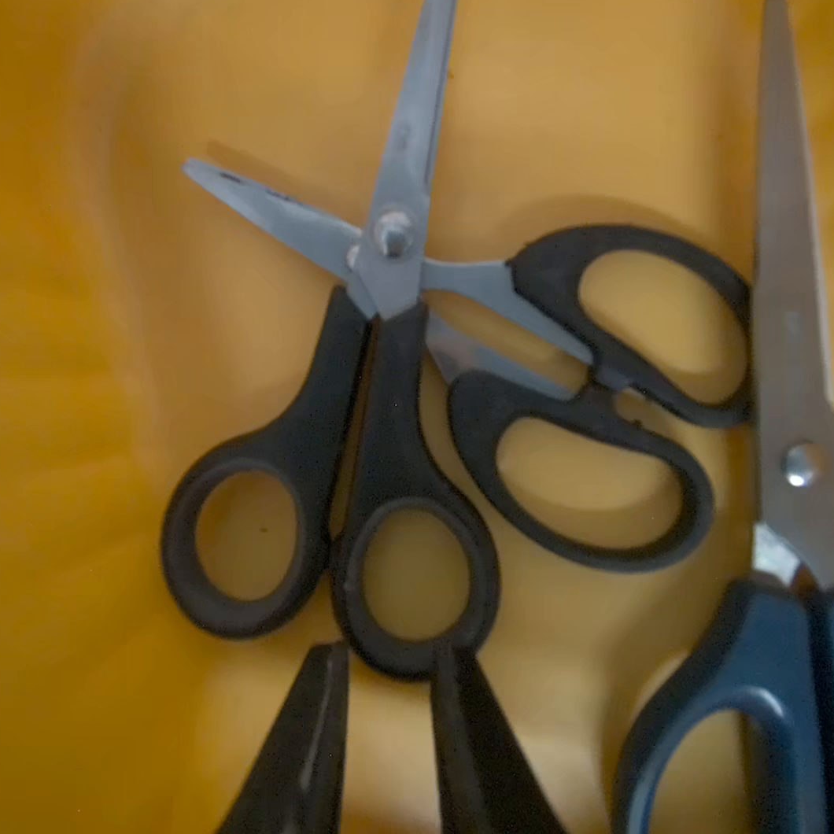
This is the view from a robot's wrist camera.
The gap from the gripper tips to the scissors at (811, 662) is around 7.7 cm.
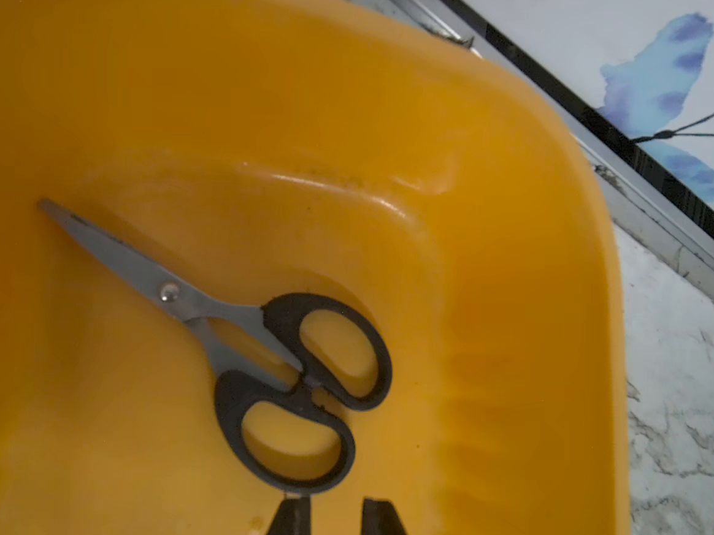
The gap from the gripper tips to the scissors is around 5.1 cm.
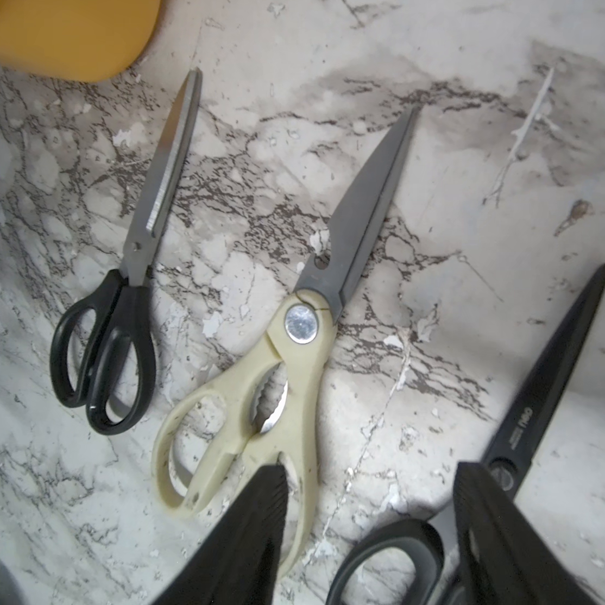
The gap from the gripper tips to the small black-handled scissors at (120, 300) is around 14.2 cm.
